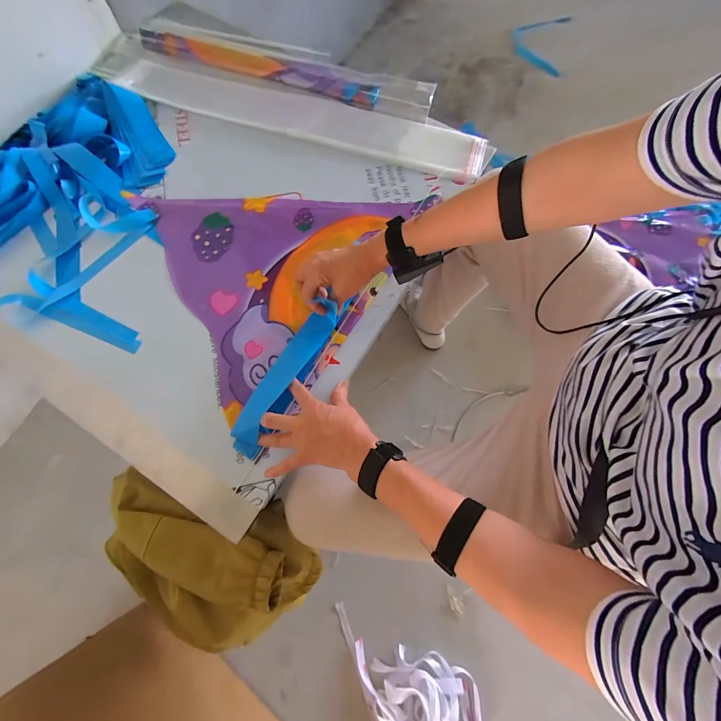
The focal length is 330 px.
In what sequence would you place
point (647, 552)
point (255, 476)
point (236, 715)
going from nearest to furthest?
1. point (647, 552)
2. point (255, 476)
3. point (236, 715)

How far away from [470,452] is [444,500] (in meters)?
0.12

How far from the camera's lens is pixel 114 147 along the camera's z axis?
0.59m

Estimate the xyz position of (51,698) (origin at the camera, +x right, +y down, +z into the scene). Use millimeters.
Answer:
(-480, 524, 509)

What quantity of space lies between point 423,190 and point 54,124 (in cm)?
67.9

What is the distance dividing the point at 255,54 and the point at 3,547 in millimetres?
1375

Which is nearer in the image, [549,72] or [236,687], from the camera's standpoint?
[236,687]

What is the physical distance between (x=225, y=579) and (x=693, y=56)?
81.29 inches

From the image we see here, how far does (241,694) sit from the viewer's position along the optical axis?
0.74 meters

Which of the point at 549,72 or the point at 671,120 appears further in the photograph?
the point at 549,72

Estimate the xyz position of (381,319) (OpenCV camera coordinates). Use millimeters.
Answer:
(35, -67, 540)

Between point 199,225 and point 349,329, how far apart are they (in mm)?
316

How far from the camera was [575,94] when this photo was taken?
1.21m

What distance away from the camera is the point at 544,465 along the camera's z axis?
38.6cm

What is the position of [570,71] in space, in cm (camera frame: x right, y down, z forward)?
(77.5, -106.6, 120.4)

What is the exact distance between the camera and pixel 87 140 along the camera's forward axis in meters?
0.59

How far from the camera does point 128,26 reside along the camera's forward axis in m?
0.67

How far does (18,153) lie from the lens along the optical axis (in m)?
0.56

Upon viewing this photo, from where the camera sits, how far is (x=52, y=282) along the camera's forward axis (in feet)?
1.77

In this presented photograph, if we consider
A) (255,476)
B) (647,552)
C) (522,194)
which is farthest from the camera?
(255,476)

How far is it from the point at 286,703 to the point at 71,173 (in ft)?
3.88

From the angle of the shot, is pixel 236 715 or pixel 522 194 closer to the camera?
pixel 522 194

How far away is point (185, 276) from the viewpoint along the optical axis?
1.768 ft
